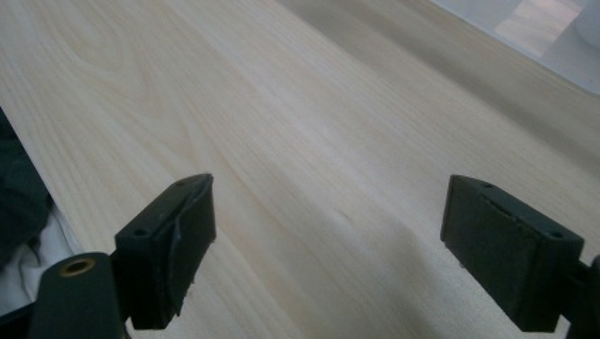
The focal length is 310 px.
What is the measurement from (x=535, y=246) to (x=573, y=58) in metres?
0.143

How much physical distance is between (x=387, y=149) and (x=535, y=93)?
0.078 meters

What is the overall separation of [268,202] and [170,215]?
0.065 m

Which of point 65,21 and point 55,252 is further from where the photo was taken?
point 55,252

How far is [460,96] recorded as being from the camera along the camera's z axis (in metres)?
0.148

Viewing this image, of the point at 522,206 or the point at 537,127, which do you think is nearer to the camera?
the point at 522,206

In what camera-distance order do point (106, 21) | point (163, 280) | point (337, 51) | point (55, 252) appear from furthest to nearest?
point (55, 252)
point (106, 21)
point (337, 51)
point (163, 280)

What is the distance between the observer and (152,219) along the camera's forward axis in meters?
0.068

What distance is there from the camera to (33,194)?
22.5cm

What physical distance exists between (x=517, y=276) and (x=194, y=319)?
0.107 m

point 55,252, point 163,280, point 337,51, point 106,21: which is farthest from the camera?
point 55,252

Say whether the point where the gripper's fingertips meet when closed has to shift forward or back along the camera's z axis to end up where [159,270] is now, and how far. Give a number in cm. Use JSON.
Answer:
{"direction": "back", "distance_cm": 4.8}

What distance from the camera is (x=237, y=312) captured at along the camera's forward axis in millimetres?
118

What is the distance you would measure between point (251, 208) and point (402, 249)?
0.065 meters

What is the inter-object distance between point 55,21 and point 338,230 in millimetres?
211

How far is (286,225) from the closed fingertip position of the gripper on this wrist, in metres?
0.028

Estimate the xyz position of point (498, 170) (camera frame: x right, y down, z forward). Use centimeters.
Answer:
(8.6, 0.0, 13.3)

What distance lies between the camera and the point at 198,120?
0.500ft

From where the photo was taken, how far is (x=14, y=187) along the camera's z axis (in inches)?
8.78

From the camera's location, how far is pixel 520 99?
5.71 inches

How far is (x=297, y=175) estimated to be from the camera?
0.137 metres

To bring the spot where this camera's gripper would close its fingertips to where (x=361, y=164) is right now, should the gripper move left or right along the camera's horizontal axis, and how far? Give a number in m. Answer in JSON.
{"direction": "right", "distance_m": 0.019}

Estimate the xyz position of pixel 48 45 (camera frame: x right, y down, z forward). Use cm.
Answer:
(-14.7, -7.3, 18.0)

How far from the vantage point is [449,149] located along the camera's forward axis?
13.8 cm

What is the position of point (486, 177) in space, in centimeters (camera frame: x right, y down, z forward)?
(8.0, 0.3, 13.2)

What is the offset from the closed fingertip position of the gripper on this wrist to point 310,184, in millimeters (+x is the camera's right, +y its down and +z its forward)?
(-4, 0, 23)
